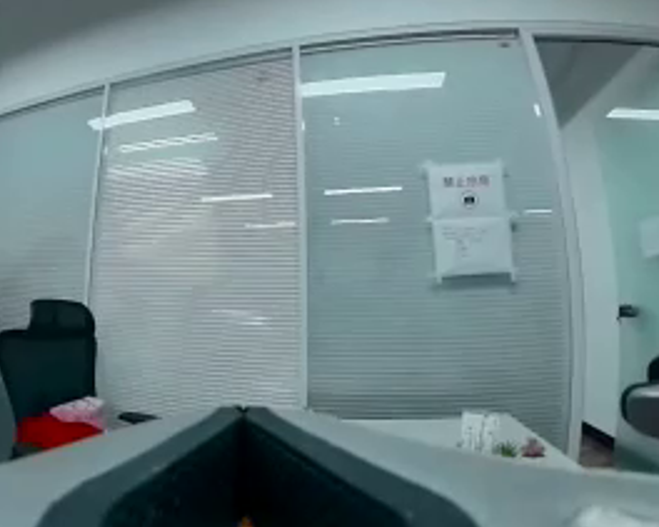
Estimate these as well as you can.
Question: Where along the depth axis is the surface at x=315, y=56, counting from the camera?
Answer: 161.3 centimetres

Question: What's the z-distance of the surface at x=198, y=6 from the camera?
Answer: 167.2 centimetres

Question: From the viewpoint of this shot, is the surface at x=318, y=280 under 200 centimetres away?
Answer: Yep

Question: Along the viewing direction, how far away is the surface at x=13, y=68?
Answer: 175.8 centimetres

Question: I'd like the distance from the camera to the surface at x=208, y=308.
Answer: 154.5 centimetres

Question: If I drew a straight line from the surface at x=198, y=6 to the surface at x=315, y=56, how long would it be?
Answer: 76.3 centimetres

